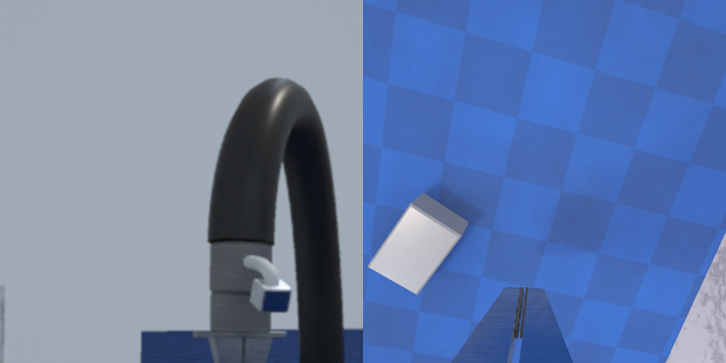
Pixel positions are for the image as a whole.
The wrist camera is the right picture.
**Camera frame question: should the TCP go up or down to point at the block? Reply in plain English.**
Up in the wrist-cam view.

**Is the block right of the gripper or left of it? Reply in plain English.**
The block? left.

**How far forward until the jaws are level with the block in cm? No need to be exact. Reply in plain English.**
Roughly 1 centimeter.

